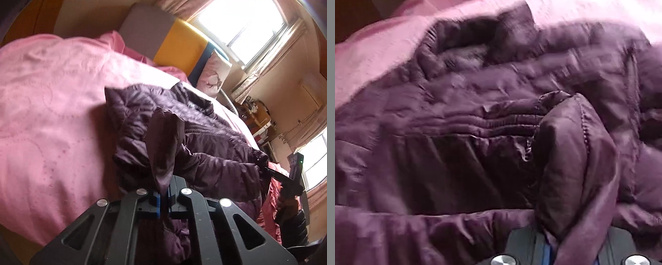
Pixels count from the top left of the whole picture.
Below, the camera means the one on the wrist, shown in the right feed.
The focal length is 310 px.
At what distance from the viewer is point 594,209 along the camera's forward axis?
9.5cm

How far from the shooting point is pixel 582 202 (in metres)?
0.099

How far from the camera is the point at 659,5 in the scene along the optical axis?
0.319m

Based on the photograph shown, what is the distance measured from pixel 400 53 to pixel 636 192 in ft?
1.596

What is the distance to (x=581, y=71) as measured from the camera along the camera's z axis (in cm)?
20.8

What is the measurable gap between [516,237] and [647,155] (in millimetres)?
103

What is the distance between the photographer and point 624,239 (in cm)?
8.8

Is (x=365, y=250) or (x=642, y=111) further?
(x=642, y=111)

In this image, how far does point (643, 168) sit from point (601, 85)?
0.207 feet

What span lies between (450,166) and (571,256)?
0.371 ft

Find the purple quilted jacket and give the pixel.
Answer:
[475,115]

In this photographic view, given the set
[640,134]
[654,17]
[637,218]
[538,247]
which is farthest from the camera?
[654,17]

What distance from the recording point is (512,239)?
0.094m

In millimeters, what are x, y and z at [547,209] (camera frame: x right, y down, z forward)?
(16, 25, 99)

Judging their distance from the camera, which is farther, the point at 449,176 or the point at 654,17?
the point at 654,17

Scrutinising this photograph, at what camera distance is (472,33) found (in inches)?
14.20

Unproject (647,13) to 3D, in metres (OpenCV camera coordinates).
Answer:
(0.174, -0.145, 0.318)

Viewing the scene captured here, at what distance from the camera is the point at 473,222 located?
0.445 feet
